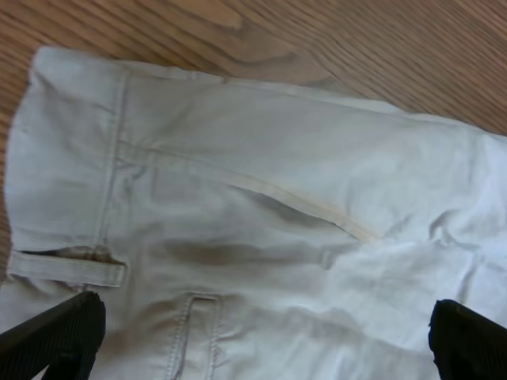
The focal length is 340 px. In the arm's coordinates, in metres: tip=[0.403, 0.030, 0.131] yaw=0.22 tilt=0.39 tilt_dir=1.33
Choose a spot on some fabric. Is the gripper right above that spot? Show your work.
Fabric: pixel (269, 214)
Going straight down, the gripper lands at: (231, 221)
Offset right in the image ≈ 0.024 m
Offset up in the image ≈ 0.004 m
Image right, in the arm's axes = (cos(yaw), sin(yaw)) = (cos(0.22), sin(0.22)) = (0.976, 0.218)
Image up, in the arm's axes = (-sin(yaw), cos(yaw)) = (-0.218, 0.976)
Move = offset right × image right + offset up × image up = 0.024 × (0.976, 0.218) + 0.004 × (-0.218, 0.976) = (0.023, 0.009) m
New position = tip + move = (0.403, 0.030) + (0.023, 0.009) = (0.426, 0.039) m
Distance to move = √(0.023² + 0.009²) = 0.025 m
Lined up (within 0.02 m)? 0.025 ≥ 0.02, so no
